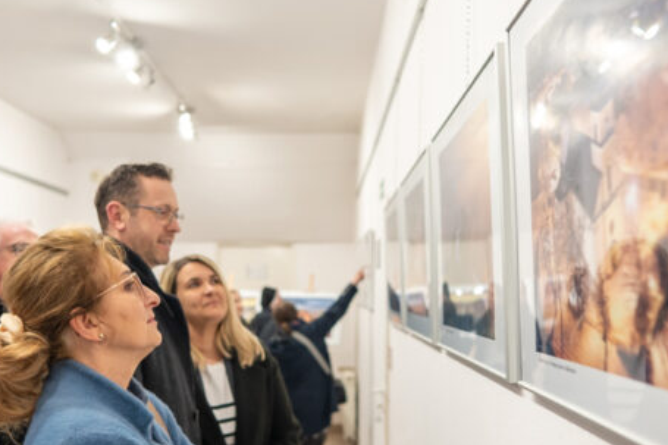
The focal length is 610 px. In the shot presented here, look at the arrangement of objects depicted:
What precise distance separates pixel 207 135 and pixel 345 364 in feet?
11.3

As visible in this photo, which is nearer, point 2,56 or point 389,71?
point 389,71

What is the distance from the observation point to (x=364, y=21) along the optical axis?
14.7 feet

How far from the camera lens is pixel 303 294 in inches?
288

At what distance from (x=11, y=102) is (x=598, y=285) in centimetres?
690

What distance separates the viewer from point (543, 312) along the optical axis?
929 mm

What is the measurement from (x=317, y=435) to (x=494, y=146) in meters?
3.93

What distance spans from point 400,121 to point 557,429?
2302 mm

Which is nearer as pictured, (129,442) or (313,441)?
(129,442)

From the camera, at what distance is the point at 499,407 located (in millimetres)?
1217

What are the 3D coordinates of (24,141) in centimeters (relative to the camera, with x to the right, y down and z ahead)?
(-345, -89, 675)

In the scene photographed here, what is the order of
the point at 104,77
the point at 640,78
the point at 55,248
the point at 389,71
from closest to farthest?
1. the point at 640,78
2. the point at 55,248
3. the point at 389,71
4. the point at 104,77

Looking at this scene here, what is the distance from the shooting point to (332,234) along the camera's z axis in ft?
26.7

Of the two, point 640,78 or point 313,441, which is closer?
point 640,78

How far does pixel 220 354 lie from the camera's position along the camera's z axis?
240cm

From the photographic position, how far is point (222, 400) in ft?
7.51

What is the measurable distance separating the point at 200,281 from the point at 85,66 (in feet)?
12.2

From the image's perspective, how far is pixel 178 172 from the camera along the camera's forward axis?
781 cm

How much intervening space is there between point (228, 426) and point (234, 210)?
19.7 feet

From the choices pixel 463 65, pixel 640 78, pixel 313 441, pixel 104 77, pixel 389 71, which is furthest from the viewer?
pixel 104 77

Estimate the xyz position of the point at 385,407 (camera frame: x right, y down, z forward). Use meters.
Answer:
(0.31, 1.13, 3.64)

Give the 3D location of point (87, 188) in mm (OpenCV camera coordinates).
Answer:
(-3205, -428, 7855)

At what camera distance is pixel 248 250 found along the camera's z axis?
846cm
